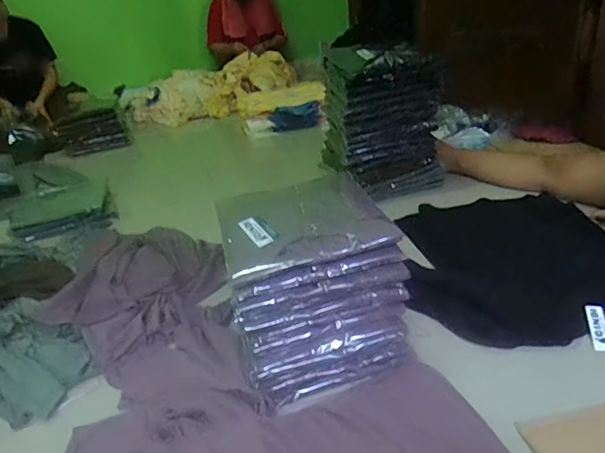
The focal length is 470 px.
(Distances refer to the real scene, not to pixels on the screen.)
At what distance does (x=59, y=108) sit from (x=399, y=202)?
2.09 meters

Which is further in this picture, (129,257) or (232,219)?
(129,257)

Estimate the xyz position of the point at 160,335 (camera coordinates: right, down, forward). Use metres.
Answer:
(-0.278, 0.213, 0.925)

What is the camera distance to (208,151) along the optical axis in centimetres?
201.3

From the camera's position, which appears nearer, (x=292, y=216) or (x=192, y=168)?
(x=292, y=216)

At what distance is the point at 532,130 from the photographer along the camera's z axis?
1656 mm

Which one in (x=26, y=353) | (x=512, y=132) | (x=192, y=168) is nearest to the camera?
(x=26, y=353)

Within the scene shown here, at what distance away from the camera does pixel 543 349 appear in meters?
0.84

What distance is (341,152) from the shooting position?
4.467 ft

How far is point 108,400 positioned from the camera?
2.706ft

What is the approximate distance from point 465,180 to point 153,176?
1.16 m

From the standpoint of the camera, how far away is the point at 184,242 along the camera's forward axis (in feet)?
3.94

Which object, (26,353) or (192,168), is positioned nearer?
(26,353)

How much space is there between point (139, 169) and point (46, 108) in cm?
103.2

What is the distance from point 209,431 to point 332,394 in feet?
0.65

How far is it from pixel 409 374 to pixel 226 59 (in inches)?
95.07

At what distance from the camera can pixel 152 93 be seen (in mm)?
2603

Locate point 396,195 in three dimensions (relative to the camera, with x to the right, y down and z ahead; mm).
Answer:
(270, -90, 1364)

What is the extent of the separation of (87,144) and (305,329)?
1.83 metres

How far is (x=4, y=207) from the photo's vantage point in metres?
1.64

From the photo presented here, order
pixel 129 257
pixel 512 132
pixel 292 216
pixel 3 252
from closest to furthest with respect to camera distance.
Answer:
pixel 292 216, pixel 129 257, pixel 3 252, pixel 512 132

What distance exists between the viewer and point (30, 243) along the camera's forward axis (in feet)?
4.23

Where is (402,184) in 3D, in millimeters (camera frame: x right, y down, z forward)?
(287, -120, 1356)
